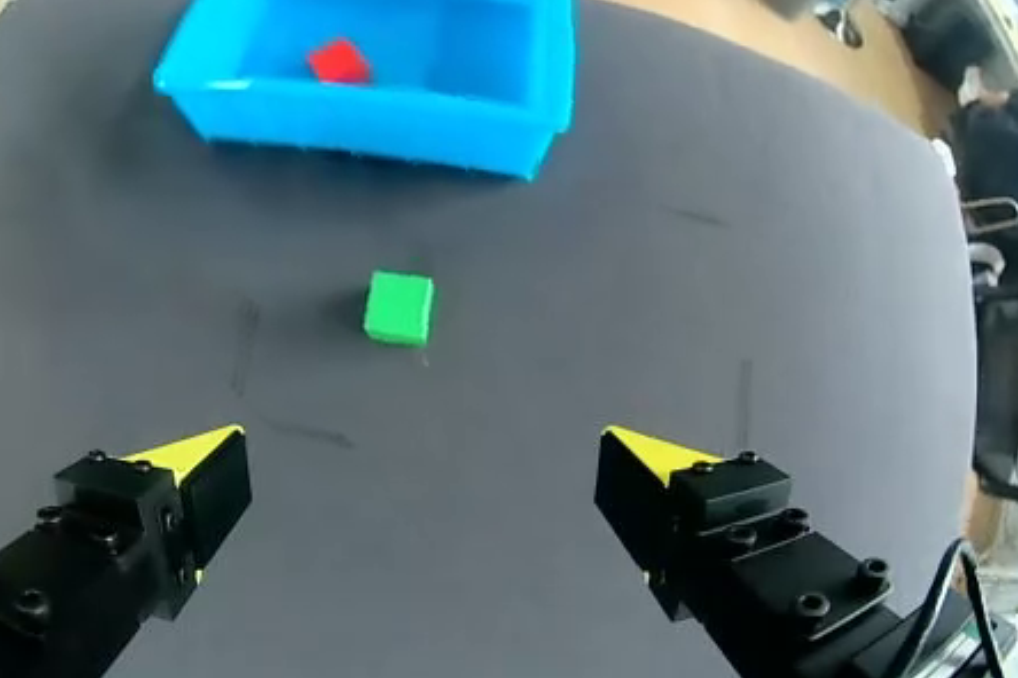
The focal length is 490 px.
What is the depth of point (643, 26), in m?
0.330
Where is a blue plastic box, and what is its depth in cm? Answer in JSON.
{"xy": [452, 3], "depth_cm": 32.5}
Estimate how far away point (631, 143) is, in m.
0.298
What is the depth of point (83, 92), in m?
0.303
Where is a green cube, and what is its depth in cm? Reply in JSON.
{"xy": [397, 317], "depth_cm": 23.4}
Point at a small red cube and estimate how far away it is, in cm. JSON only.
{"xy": [340, 65], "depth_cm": 27.2}
